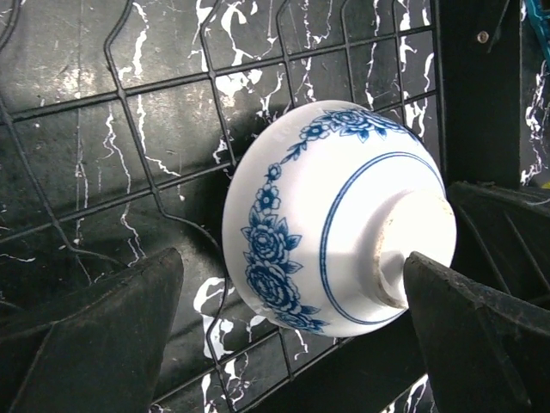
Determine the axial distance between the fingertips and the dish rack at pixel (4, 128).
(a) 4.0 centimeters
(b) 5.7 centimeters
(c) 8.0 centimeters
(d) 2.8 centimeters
(d)

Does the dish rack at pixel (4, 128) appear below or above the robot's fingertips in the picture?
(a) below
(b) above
(b)

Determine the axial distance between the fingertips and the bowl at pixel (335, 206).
0.5 centimeters

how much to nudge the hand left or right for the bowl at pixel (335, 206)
right: 1.6 centimeters

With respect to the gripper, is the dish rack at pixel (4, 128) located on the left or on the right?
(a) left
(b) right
(a)

